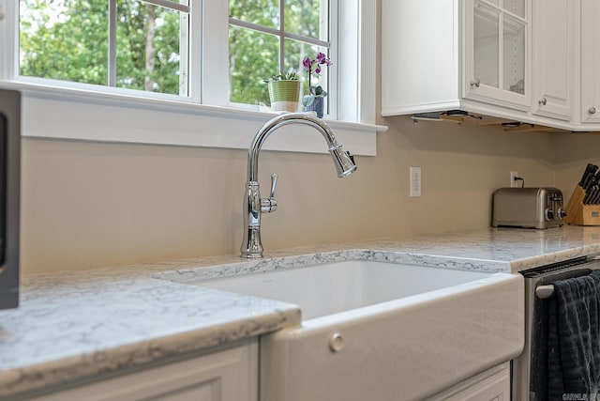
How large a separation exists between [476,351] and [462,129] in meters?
1.40

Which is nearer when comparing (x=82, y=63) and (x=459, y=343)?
(x=459, y=343)

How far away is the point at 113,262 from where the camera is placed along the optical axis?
4.19 ft

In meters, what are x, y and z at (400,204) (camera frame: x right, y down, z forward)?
(0.36, 0.01, 2.07)

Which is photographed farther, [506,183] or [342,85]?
[506,183]

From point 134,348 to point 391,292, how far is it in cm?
101

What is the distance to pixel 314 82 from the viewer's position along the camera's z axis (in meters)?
1.94

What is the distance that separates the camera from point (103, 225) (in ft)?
4.14

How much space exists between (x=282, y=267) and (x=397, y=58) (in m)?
0.91

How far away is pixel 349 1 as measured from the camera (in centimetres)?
193

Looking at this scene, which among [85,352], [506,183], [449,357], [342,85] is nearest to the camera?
[85,352]

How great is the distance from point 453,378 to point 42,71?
1123mm

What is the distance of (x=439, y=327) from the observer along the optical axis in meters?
1.04

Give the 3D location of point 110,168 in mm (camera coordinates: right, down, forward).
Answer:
(-417, -70, 1269)

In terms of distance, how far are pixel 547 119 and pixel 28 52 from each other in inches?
75.2

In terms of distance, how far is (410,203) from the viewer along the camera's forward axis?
211 centimetres

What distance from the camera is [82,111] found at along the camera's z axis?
1207 mm

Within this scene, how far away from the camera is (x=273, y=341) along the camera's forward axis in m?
0.80

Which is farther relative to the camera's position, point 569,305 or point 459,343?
point 569,305

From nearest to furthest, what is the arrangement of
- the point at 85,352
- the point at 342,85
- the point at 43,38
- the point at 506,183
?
1. the point at 85,352
2. the point at 43,38
3. the point at 342,85
4. the point at 506,183

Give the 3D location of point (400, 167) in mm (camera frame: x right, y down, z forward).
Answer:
(360, -117, 2064)

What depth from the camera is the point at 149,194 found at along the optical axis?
4.40ft

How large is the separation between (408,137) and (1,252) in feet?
5.29
